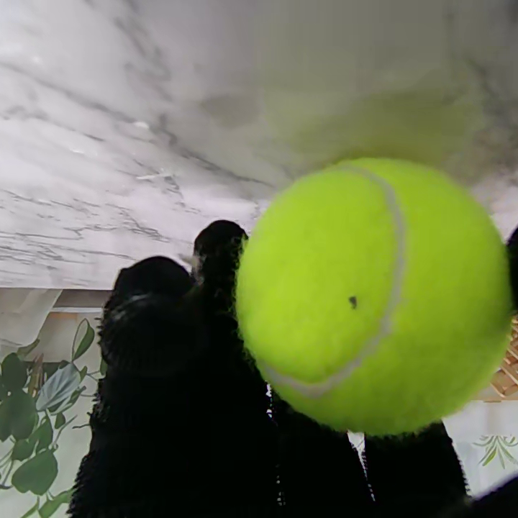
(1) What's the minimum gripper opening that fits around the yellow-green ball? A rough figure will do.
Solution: 5 centimeters
